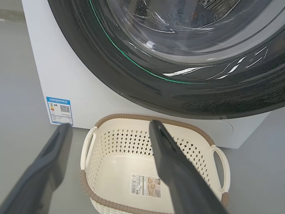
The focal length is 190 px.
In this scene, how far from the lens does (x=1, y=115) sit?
1.773ft

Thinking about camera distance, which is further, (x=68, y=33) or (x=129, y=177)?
(x=129, y=177)

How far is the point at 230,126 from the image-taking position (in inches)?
20.95

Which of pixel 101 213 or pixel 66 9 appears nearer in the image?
pixel 66 9

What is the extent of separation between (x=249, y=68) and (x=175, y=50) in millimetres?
134

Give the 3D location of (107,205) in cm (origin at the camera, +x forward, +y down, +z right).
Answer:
(31.7, 15.9, -5.7)

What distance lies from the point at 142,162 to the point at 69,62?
1.045ft

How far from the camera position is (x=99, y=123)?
1.439 ft

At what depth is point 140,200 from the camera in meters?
0.46

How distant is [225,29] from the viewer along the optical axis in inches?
14.42

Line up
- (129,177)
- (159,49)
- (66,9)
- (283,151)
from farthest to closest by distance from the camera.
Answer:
(283,151), (129,177), (159,49), (66,9)

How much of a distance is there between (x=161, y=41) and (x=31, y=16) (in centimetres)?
24.9

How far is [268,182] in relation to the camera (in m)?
0.56

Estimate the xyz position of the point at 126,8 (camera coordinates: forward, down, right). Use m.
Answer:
(0.332, -0.176, -0.028)

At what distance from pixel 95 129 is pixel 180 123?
20.4 cm

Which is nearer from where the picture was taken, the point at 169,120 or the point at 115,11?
the point at 115,11

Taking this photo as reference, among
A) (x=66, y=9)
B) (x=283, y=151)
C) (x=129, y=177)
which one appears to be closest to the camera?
(x=66, y=9)

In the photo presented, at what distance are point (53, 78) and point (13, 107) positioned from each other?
0.869 feet

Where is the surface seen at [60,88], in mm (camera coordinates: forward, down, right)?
(440, -43, -197)

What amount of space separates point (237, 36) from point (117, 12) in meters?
0.23

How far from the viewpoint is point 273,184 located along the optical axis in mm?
564

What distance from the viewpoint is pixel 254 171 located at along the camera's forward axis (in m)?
0.58

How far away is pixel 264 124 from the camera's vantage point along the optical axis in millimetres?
737
